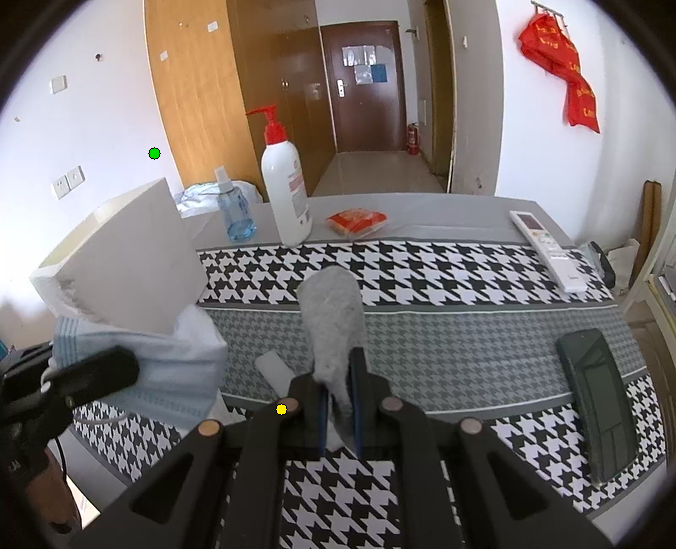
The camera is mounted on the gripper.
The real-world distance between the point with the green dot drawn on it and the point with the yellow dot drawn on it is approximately 1.686 m.
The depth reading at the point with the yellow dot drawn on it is 0.075 m.
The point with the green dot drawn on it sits 1.086 m from the camera.
